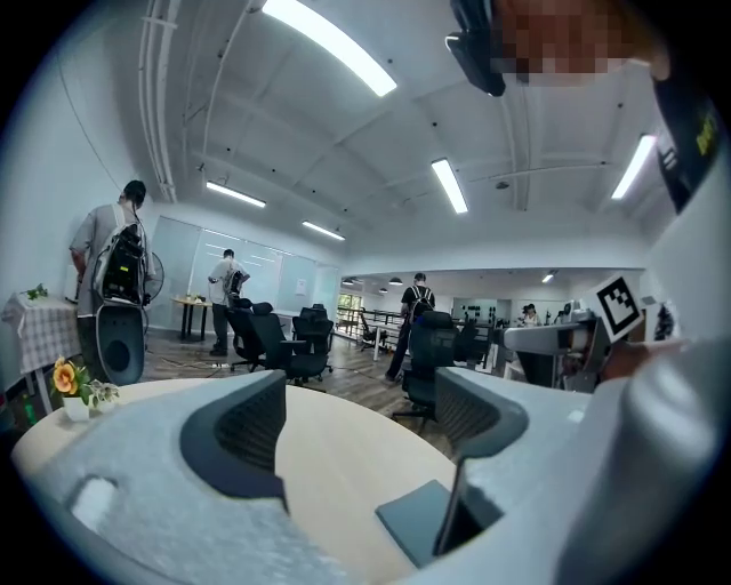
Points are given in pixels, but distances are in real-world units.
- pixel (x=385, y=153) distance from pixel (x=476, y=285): 4.05 m
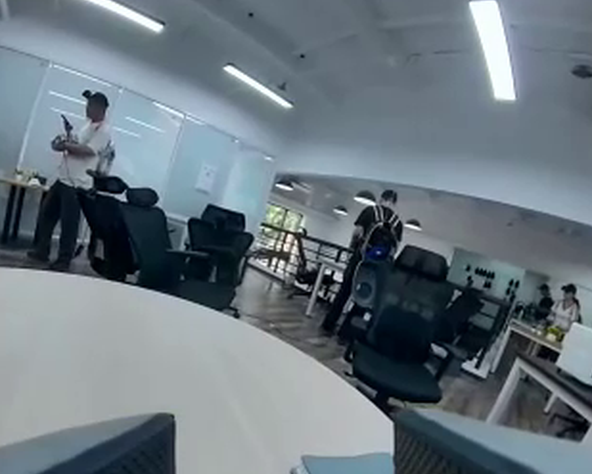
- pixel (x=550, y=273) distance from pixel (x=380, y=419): 5.49 m
